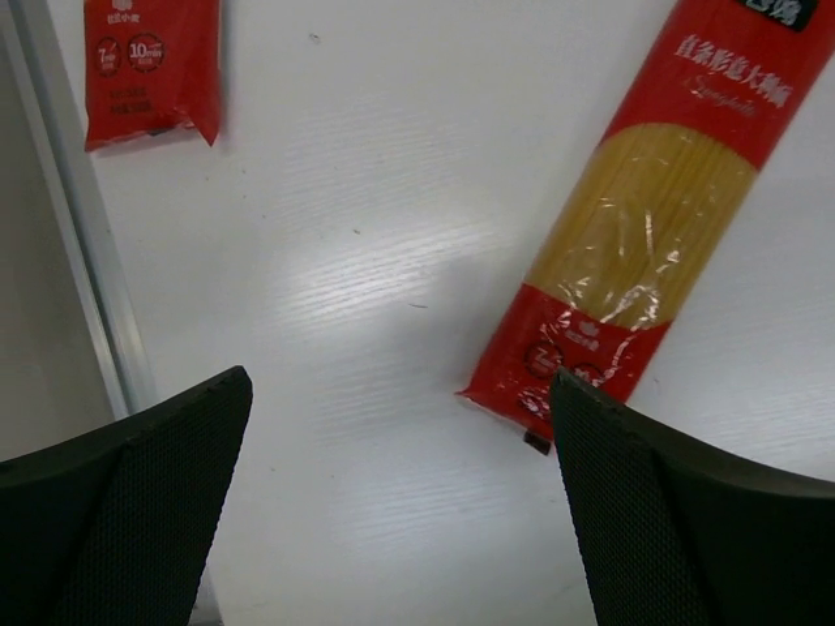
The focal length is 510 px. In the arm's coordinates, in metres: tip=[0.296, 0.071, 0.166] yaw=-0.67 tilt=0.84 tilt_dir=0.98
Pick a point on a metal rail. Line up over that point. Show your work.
Metal rail: at (78, 235)
Where the gripper would land: (433, 333)
Error right in the picture: about -0.220 m
Error up in the picture: about 0.059 m
Picture right, in the arm's axes = (cos(yaw), sin(yaw)) = (cos(-0.67), sin(-0.67)) = (0.784, -0.621)
Picture up, in the arm's axes = (-sin(yaw), cos(yaw)) = (0.621, 0.784)
Move = error right * picture right + error up * picture up = -0.220 * (0.784, -0.621) + 0.059 * (0.621, 0.784) = (-0.136, 0.183) m
Goal = tip + move = (0.296, 0.071) + (-0.136, 0.183) = (0.160, 0.254) m
Length of the move = sqrt((-0.136)^2 + 0.183^2) = 0.228 m
Lined up already (within 0.02 m)? 0.228 >= 0.02, so no
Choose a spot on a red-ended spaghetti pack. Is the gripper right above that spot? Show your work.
Red-ended spaghetti pack: at (652, 222)
Where the gripper would land: (433, 333)
Error right in the picture: about 0.116 m
Error up in the picture: about 0.061 m
Picture right, in the arm's axes = (cos(yaw), sin(yaw)) = (cos(-0.67), sin(-0.67)) = (0.784, -0.621)
Picture up, in the arm's axes = (-sin(yaw), cos(yaw)) = (0.621, 0.784)
Move = error right * picture right + error up * picture up = 0.116 * (0.784, -0.621) + 0.061 * (0.621, 0.784) = (0.129, -0.024) m
Goal = tip + move = (0.296, 0.071) + (0.129, -0.024) = (0.425, 0.047) m
Length of the move = sqrt(0.129^2 + (-0.024)^2) = 0.131 m
Lined up (within 0.02 m)? 0.131 >= 0.02, so no
